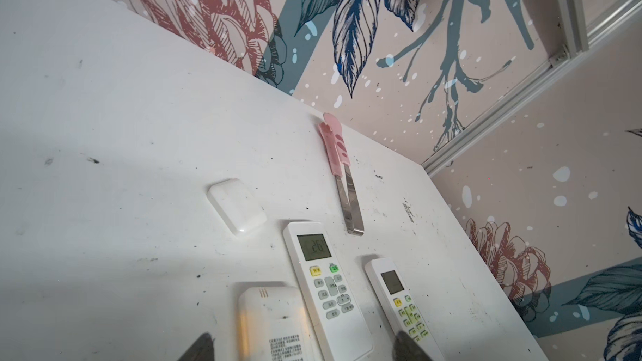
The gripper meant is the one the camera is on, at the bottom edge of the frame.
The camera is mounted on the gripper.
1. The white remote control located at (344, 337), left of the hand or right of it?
right
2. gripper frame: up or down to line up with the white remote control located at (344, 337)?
down
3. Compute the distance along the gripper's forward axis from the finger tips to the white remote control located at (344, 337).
about 0.077 m
